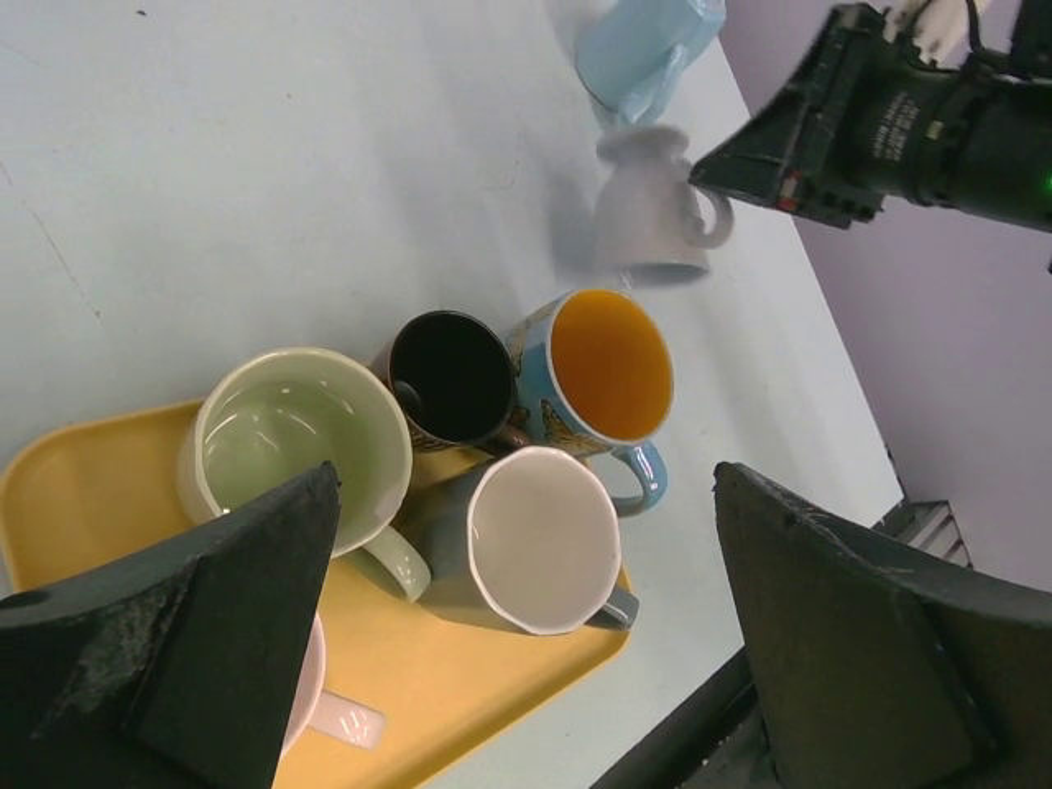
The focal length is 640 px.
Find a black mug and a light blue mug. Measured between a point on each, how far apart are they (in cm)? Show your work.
Black mug: pixel (444, 365), depth ≈ 33.7 cm
Light blue mug: pixel (636, 50), depth ≈ 51.3 cm
Difference across the image ≈ 29.4 cm
Depth difference = 51.3 - 33.7 = 17.6 cm
Distance = √(difference across the image² + depth difference²) = √(29.4² + 17.6²) = 34.3 cm
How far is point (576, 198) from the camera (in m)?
0.51
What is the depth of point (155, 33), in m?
0.35
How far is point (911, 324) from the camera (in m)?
0.71
